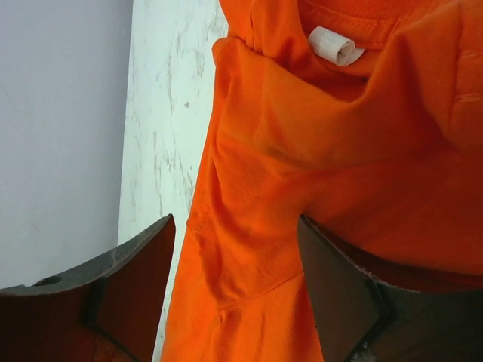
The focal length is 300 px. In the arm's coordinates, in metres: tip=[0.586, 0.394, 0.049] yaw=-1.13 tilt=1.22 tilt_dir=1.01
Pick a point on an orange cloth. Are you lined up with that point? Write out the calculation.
Orange cloth: pixel (367, 146)
Going straight down, the gripper lands at: (262, 221)
Offset right in the image ≈ 0.063 m
Offset up in the image ≈ 0.031 m
Image right, in the arm's axes = (cos(yaw), sin(yaw)) = (cos(-1.13), sin(-1.13)) = (0.427, -0.904)
Image up, in the arm's axes = (-sin(yaw), cos(yaw)) = (0.904, 0.427)
Move = offset right · image right + offset up · image up = 0.063 · (0.427, -0.904) + 0.031 · (0.904, 0.427) = (0.055, -0.044) m
New position = tip + move = (0.586, 0.394) + (0.055, -0.044) = (0.641, 0.350) m
Distance to move = √(0.055² + (-0.044)²) = 0.070 m
Lined up (within 0.02 m)? 0.070 ≥ 0.02, so no
